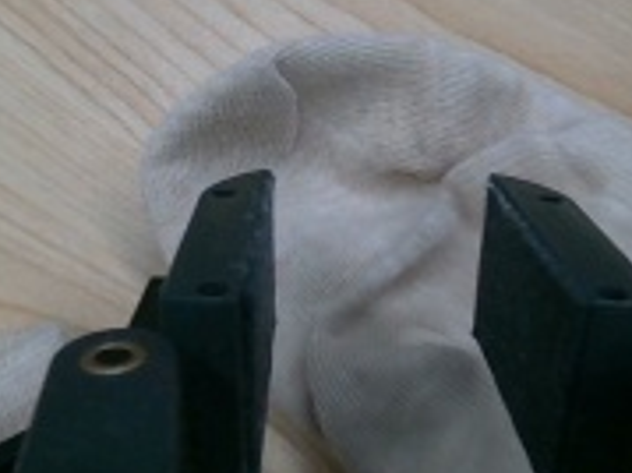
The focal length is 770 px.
Depth check: is point x=379, y=365 in front of point x=368, y=30 from the camera's point of view?
Yes.

Check if point x=132, y=213 is closer to camera than point x=255, y=142.
No.

Is it point x=552, y=439 or point x=453, y=386 that's farther from the camera?
I think point x=453, y=386.

What is the depth value of point x=361, y=277?
119 mm, roughly.

